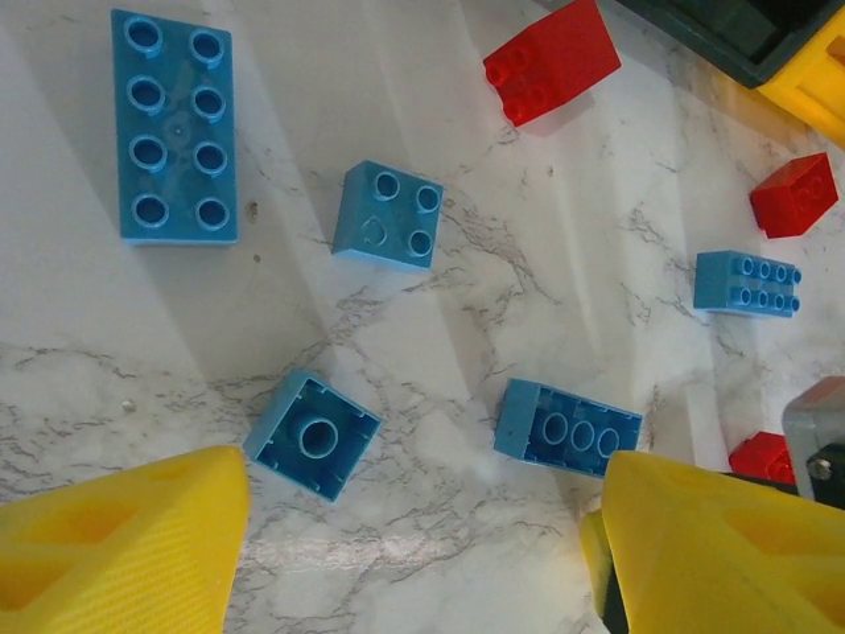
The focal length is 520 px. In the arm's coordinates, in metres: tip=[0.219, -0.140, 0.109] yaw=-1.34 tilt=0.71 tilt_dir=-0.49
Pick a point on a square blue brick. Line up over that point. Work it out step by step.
Square blue brick: pixel (386, 215)
Spot straight below the gripper: (298, 403)
Error right in the picture ≈ 0.028 m
Error up in the picture ≈ 0.063 m
Picture right, in the arm's axes = (cos(yaw), sin(yaw)) = (cos(-1.34), sin(-1.34)) = (0.229, -0.973)
Picture up, in the arm's axes = (-sin(yaw), cos(yaw)) = (0.973, 0.229)
Move = error right * picture right + error up * picture up = 0.028 * (0.229, -0.973) + 0.063 * (0.973, 0.229) = (0.068, -0.013) m
New position = tip + move = (0.219, -0.140) + (0.068, -0.013) = (0.287, -0.153) m
Length of the move = sqrt(0.068^2 + (-0.013)^2) = 0.069 m
Lined up already (within 0.02 m)? 0.069 >= 0.02, so no
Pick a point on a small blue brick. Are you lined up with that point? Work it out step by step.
Small blue brick: pixel (313, 431)
Spot straight below the gripper: (298, 403)
Error right in the picture ≈ 0.005 m
Error up in the picture ≈ -0.009 m
Picture right, in the arm's axes = (cos(yaw), sin(yaw)) = (cos(-1.34), sin(-1.34)) = (0.229, -0.973)
Picture up, in the arm's axes = (-sin(yaw), cos(yaw)) = (0.973, 0.229)
Move = error right * picture right + error up * picture up = 0.005 * (0.229, -0.973) + (-0.009) * (0.973, 0.229) = (-0.008, -0.007) m
New position = tip + move = (0.219, -0.140) + (-0.008, -0.007) = (0.211, -0.147) m
Length of the move = sqrt((-0.008)^2 + (-0.007)^2) = 0.011 m
Lined up (within 0.02 m)? 0.011 < 0.02, so yes
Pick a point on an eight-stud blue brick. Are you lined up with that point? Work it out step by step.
Eight-stud blue brick: pixel (176, 128)
Spot straight below the gripper: (298, 403)
Error right in the picture ≈ -0.037 m
Error up in the picture ≈ 0.082 m
Picture right, in the arm's axes = (cos(yaw), sin(yaw)) = (cos(-1.34), sin(-1.34)) = (0.229, -0.973)
Picture up, in the arm's axes = (-sin(yaw), cos(yaw)) = (0.973, 0.229)
Move = error right * picture right + error up * picture up = -0.037 * (0.229, -0.973) + 0.082 * (0.973, 0.229) = (0.071, 0.055) m
New position = tip + move = (0.219, -0.140) + (0.071, 0.055) = (0.290, -0.085) m
Length of the move = sqrt(0.071^2 + 0.055^2) = 0.090 m
Lined up (within 0.02 m)? 0.090 >= 0.02, so no
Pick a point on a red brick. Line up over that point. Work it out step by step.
Red brick: pixel (553, 60)
Spot straight below the gripper: (298, 403)
Error right in the picture ≈ 0.092 m
Error up in the picture ≈ 0.127 m
Picture right, in the arm's axes = (cos(yaw), sin(yaw)) = (cos(-1.34), sin(-1.34)) = (0.229, -0.973)
Picture up, in the arm's axes = (-sin(yaw), cos(yaw)) = (0.973, 0.229)
Move = error right * picture right + error up * picture up = 0.092 * (0.229, -0.973) + 0.127 * (0.973, 0.229) = (0.145, -0.060) m
New position = tip + move = (0.219, -0.140) + (0.145, -0.060) = (0.364, -0.200) m
Length of the move = sqrt(0.145^2 + (-0.060)^2) = 0.157 m
Lined up already (within 0.02 m)? 0.157 >= 0.02, so no
